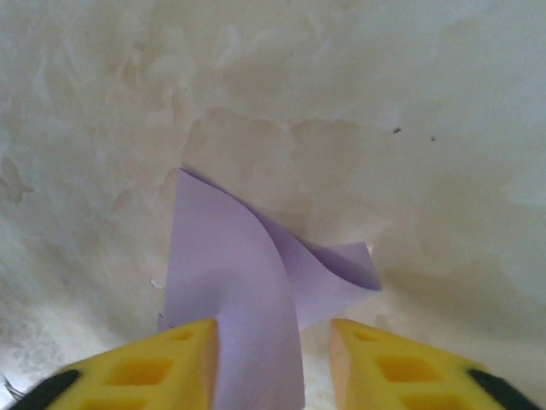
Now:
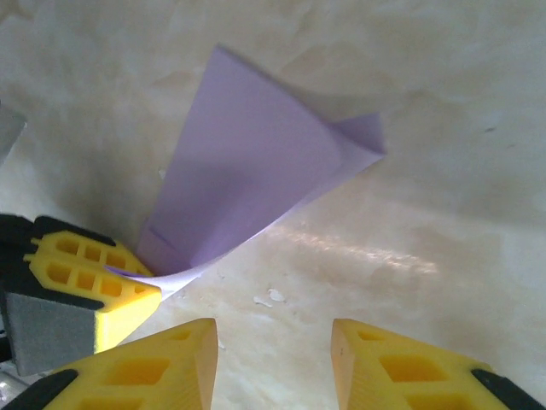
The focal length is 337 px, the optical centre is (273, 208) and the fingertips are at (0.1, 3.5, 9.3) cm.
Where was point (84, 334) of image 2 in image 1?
out of view
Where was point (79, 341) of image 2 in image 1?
out of view
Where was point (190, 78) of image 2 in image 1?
[131, 193]
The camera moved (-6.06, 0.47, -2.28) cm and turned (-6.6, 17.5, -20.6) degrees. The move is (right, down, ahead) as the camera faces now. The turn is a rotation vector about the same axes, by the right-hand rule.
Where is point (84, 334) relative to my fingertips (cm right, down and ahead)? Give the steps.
Match in image 1: out of view, so can't triangulate
Depth by eye ≈ 15.1 cm
Right of the camera = (x - centre x) · depth / focal length = (84 - 273) · 15.1 / 337 = -8.5 cm
Down from the camera = (y - centre y) · depth / focal length = (334 - 208) · 15.1 / 337 = 5.6 cm
From the fingertips = (right, down, depth) - fingertips = (-8.5, 5.6, 15.1) - (0.1, 3.5, 9.3) = (-8.6, 2.1, 5.8) cm
Is that point where the fingertips would close? no
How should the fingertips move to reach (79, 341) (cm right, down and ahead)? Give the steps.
Match in image 1: out of view, so can't triangulate
Depth by eye ≈ 15.3 cm
Right of the camera = (x - centre x) · depth / focal length = (79 - 273) · 15.3 / 337 = -8.8 cm
Down from the camera = (y - centre y) · depth / focal length = (341 - 208) · 15.3 / 337 = 6.0 cm
From the fingertips = (right, down, depth) - fingertips = (-8.8, 6.0, 15.3) - (0.1, 3.5, 9.3) = (-8.9, 2.5, 6.0) cm
Is that point where the fingertips would close? no
